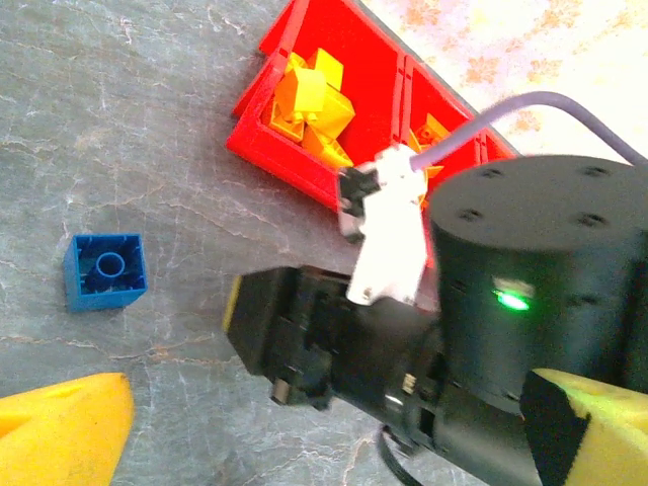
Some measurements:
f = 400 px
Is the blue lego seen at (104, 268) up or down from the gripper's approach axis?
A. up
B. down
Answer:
B. down
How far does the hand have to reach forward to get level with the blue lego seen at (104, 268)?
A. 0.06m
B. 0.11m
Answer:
B. 0.11m
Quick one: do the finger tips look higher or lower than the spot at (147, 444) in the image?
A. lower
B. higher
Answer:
B. higher
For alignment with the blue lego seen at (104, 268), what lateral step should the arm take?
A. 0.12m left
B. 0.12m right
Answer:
A. 0.12m left
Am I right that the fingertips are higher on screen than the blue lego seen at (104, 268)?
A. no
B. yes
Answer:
A. no
